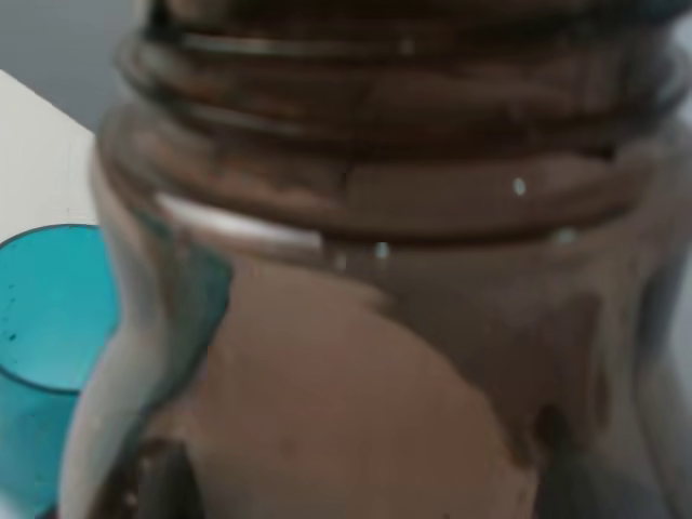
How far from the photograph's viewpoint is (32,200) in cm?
34.4

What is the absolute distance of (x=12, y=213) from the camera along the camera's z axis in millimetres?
337

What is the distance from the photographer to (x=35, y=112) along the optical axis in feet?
1.257

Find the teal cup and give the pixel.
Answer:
(49,325)

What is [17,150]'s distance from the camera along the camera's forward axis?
36.3 cm

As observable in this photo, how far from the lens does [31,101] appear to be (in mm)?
388
